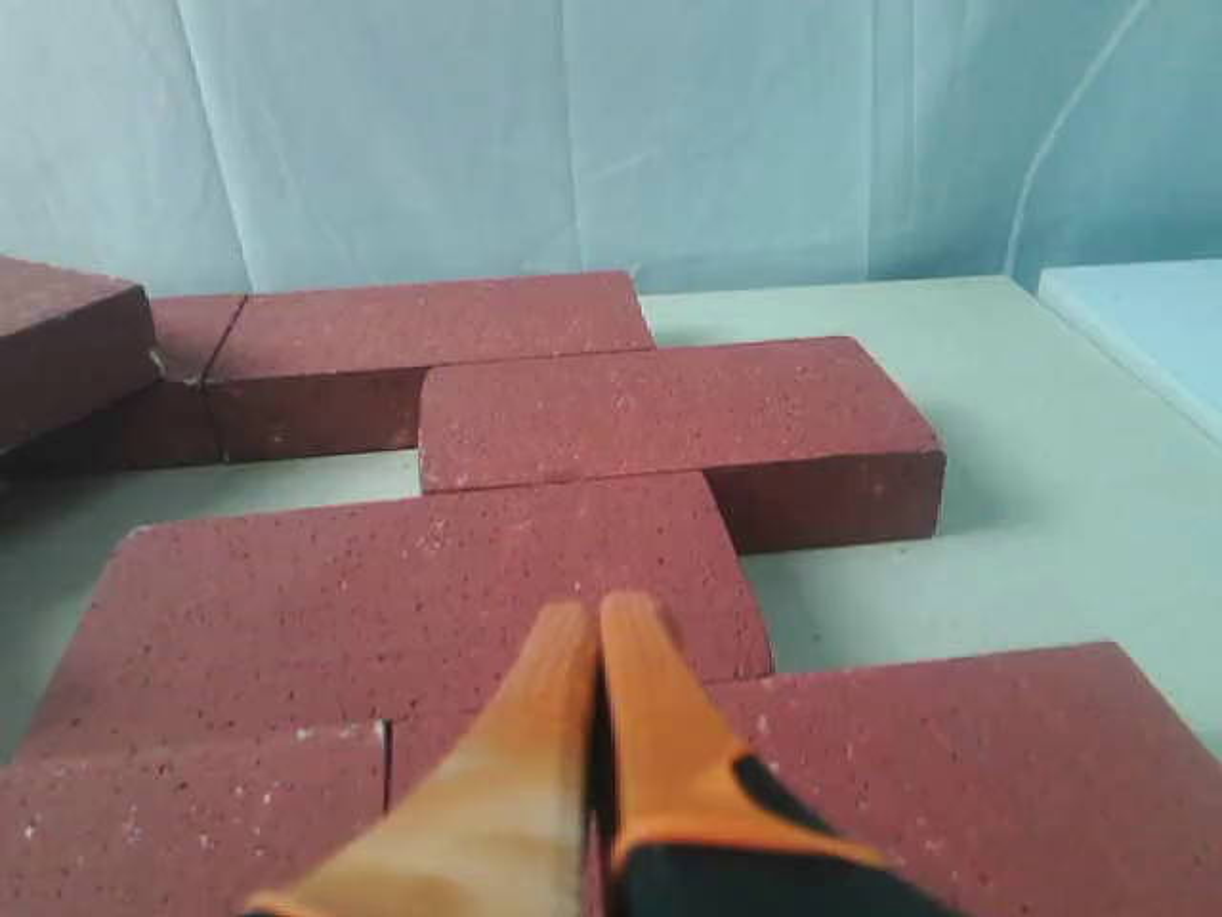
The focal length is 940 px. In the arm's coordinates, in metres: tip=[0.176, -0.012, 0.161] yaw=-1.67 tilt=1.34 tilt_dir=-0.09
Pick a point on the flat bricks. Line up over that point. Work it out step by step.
Flat bricks: at (422, 583)
Where the gripper would land: below the image
Offset right in the image ≈ -0.071 m
Offset up in the image ≈ 0.173 m
Image right, in the arm's axes = (cos(yaw), sin(yaw)) = (cos(-1.67), sin(-1.67)) = (-0.099, -0.995)
Image up, in the arm's axes = (-sin(yaw), cos(yaw)) = (0.995, -0.099)
Move = offset right * image right + offset up * image up = -0.071 * (-0.099, -0.995) + 0.173 * (0.995, -0.099) = (0.179, 0.054) m
Goal = tip + move = (0.176, -0.012) + (0.179, 0.054) = (0.355, 0.042) m
Length of the move = sqrt(0.179^2 + 0.054^2) = 0.187 m
Lined up before the move (within 0.02 m)? 0.187 >= 0.02, so no
